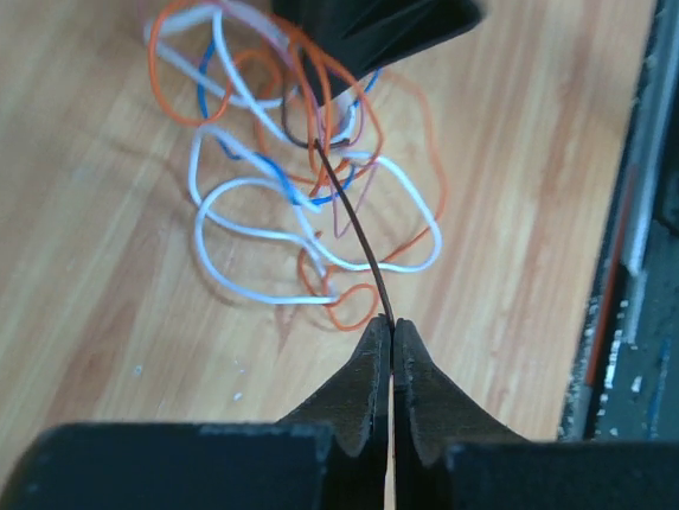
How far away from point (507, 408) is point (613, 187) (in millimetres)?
184

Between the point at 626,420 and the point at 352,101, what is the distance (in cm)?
29.3

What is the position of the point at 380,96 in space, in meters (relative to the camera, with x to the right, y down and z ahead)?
(0.022, -0.080, 0.260)

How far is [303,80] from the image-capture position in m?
0.203

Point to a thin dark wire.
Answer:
[360,235]

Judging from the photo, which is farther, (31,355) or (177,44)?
(177,44)

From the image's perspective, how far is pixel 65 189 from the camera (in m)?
0.192

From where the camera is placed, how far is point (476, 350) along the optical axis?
0.927 feet

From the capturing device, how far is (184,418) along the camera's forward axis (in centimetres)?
20.7

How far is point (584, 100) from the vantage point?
0.345 m

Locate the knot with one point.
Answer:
[315, 147]

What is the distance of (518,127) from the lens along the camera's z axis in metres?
0.308

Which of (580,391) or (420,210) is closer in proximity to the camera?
(420,210)

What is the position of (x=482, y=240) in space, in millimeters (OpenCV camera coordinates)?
(83, -9, 289)

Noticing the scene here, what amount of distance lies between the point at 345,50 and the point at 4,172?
124 millimetres

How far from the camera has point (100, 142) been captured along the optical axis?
0.651 ft

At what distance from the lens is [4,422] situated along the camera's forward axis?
0.179 m

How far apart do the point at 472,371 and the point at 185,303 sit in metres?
0.159

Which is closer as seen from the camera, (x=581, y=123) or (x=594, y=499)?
(x=594, y=499)
